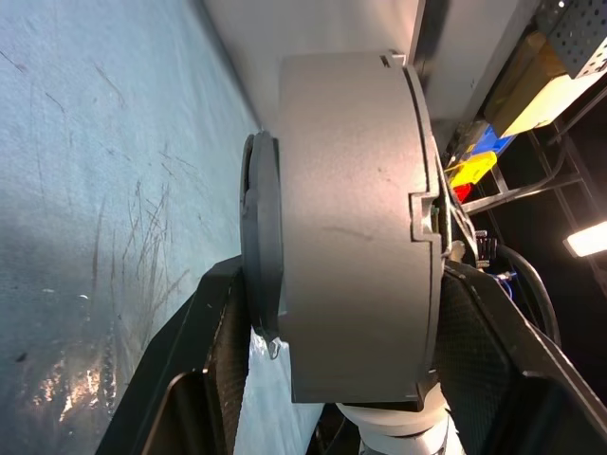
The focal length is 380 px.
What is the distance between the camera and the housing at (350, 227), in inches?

3 in

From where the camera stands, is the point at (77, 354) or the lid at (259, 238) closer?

the lid at (259, 238)

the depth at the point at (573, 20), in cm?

50 cm

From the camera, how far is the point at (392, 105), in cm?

8 cm

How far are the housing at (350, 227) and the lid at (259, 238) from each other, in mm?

20 mm

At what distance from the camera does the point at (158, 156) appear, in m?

0.25 m

